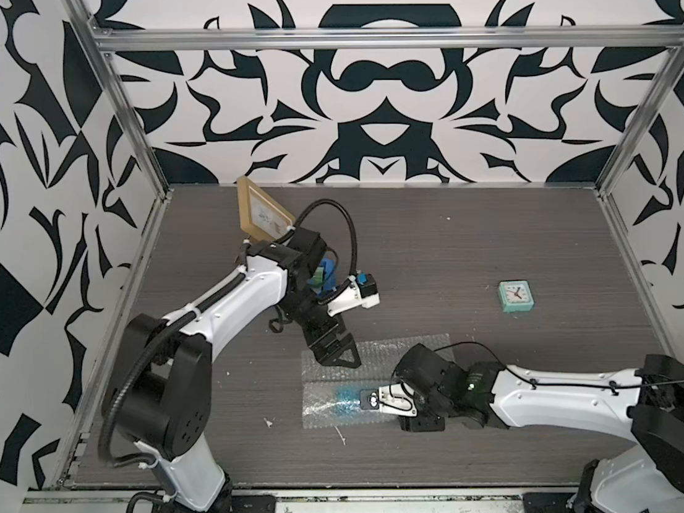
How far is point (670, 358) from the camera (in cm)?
48.2
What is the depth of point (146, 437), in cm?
46.8
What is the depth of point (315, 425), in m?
0.82
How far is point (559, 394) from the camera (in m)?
0.54
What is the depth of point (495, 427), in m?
0.61
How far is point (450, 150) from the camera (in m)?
1.20
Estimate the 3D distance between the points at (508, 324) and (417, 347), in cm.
37.6
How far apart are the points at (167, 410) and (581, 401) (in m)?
0.43
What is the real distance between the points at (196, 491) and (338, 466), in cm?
27.9
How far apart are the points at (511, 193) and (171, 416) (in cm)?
102.6
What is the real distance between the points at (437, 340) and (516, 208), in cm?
49.1
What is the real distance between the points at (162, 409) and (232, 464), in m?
0.41
